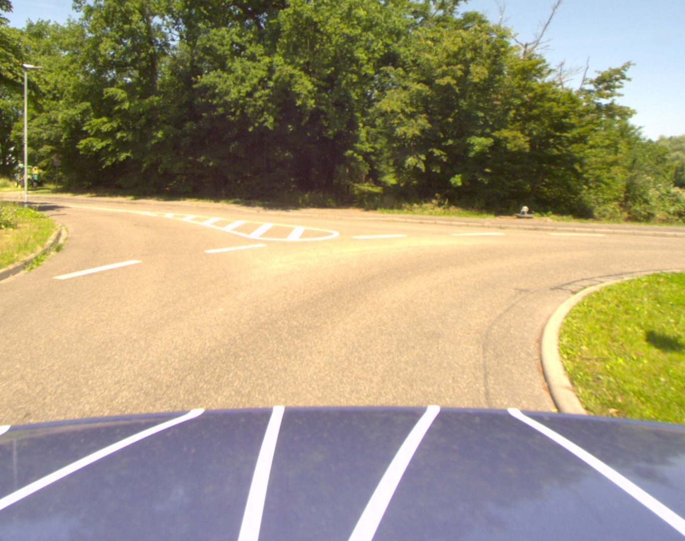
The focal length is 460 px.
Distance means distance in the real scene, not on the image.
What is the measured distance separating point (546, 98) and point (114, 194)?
23730 mm

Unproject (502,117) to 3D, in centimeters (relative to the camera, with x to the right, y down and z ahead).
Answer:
(580, -566, 1704)

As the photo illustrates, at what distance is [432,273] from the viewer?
8.29m

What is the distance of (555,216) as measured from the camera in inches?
746

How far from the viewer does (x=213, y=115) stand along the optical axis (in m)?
21.0

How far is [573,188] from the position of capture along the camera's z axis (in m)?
19.9

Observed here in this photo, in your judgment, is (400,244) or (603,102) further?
(603,102)

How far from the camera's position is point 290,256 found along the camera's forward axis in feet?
30.8

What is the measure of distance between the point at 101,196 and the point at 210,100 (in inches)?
397

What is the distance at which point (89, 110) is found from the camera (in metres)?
25.3

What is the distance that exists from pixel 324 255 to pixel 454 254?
9.22 ft

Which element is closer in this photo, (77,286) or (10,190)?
(77,286)

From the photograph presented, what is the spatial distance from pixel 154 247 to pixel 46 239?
2557 mm

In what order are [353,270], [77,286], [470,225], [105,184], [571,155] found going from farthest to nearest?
[105,184] > [571,155] > [470,225] > [353,270] > [77,286]

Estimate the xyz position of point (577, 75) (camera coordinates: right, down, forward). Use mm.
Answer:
(9951, -8328, 19864)

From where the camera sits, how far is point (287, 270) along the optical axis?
804 cm

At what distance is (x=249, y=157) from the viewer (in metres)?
26.1

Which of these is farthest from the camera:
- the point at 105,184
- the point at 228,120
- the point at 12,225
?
the point at 105,184

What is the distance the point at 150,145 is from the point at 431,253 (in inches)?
723

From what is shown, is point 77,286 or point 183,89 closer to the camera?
point 77,286

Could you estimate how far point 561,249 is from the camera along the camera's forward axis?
11.6 m

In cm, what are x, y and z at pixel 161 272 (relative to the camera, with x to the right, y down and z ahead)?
(-308, 6, 758)

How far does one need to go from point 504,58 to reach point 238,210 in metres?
12.3
